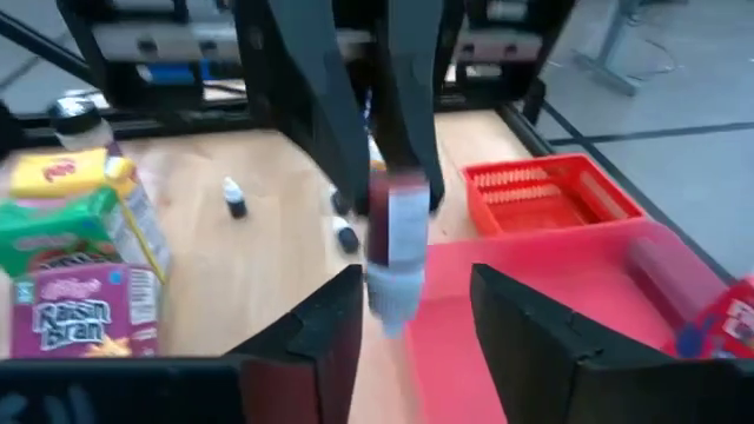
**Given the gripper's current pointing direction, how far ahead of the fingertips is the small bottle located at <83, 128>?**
12.2 inches

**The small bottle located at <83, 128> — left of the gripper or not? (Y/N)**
Y

